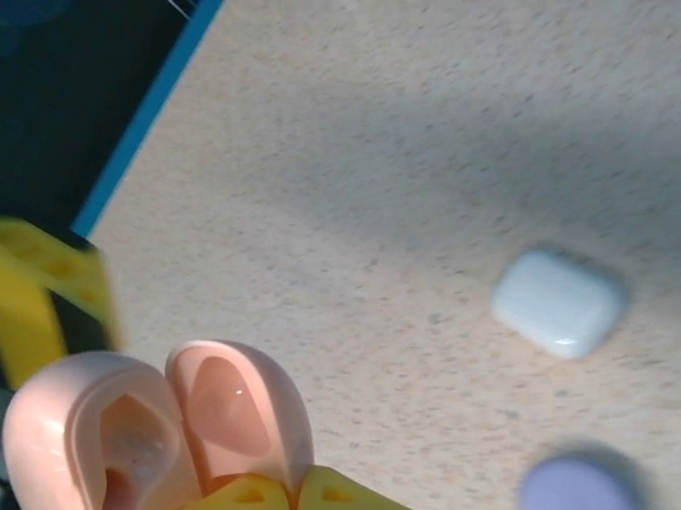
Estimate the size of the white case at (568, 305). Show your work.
True size ≈ 5.9 cm
Edges: (508, 267), (610, 332)
Size in the image = sqrt((610 - 508)^2 + (332 - 267)^2) = 121 px
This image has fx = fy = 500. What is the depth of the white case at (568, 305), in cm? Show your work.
Depth = focal length * true size / size in the image = 500 * 5.9 / 121 = 24.4 cm
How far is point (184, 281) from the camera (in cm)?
47.2
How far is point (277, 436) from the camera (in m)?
0.078
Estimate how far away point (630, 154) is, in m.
0.269
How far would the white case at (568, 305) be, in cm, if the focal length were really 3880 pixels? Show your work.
Depth = focal length * true size / size in the image = 3880 * 5.9 / 121 = 189.2 cm
